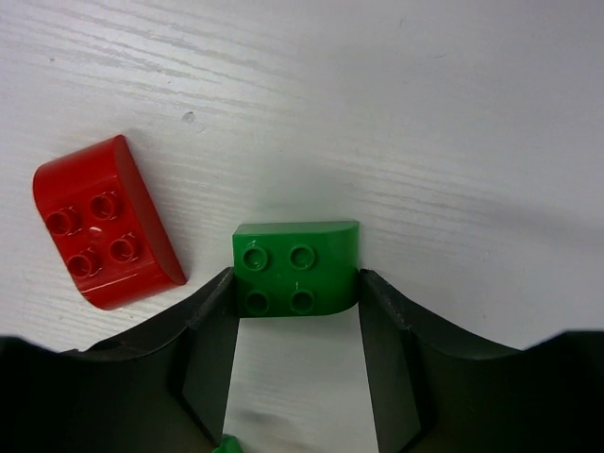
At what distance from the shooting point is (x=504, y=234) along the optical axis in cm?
15.0

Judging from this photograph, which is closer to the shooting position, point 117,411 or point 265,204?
point 117,411

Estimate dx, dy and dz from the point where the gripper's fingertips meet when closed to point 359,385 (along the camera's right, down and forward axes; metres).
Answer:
(0.026, 0.049, 0.012)

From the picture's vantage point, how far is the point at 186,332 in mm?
83

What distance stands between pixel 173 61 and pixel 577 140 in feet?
0.514

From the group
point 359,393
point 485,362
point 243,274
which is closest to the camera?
point 485,362

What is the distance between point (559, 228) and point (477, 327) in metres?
0.052

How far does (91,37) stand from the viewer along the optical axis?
0.132 metres

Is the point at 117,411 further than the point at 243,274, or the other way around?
the point at 243,274

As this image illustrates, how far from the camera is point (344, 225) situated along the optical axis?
0.139m

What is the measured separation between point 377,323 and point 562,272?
0.101m

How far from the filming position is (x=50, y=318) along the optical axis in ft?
0.502

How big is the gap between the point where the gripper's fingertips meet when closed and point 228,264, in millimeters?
29

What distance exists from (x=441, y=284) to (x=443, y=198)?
3.6 centimetres

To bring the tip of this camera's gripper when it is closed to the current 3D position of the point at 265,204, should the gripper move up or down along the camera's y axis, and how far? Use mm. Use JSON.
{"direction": "up", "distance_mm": 29}

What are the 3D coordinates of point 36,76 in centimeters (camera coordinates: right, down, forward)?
(-9.6, -5.4, 13.5)

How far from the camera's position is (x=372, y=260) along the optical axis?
0.495ft

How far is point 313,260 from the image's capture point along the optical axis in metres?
0.127

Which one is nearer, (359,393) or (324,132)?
(324,132)

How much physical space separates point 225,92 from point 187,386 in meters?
0.102

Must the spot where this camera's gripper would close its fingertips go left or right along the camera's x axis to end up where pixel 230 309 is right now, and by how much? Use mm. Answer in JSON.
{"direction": "left", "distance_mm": 23}

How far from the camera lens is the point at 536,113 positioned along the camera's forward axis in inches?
5.54

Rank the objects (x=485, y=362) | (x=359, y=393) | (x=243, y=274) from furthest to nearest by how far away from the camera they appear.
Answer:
(x=359, y=393) → (x=243, y=274) → (x=485, y=362)

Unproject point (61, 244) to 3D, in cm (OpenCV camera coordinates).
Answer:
(-8.3, 0.7, 12.8)

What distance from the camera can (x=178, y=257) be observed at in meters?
0.149

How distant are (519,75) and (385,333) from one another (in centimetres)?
11.2

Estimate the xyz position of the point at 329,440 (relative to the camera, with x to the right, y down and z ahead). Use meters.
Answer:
(0.014, 0.097, 0.167)
